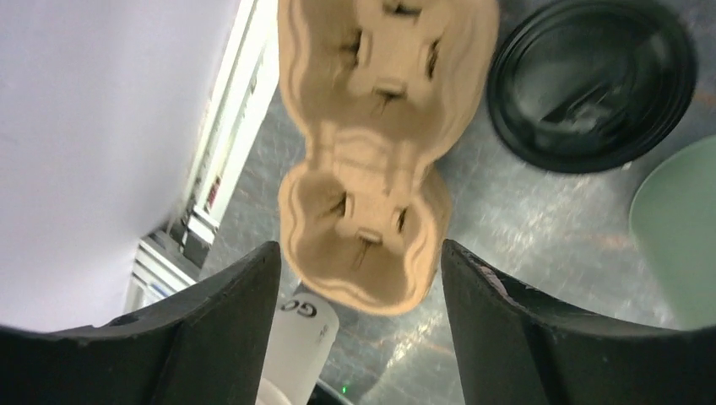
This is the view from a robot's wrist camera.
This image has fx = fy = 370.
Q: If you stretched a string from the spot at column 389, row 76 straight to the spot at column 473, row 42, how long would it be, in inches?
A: 2.4 in.
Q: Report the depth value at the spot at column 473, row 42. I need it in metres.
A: 0.159 m.
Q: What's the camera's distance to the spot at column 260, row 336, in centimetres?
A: 11.7 cm.
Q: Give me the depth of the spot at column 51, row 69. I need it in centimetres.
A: 21.9 cm.
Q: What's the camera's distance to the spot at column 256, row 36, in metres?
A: 0.310 m.
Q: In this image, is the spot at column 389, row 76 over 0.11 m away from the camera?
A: Yes.
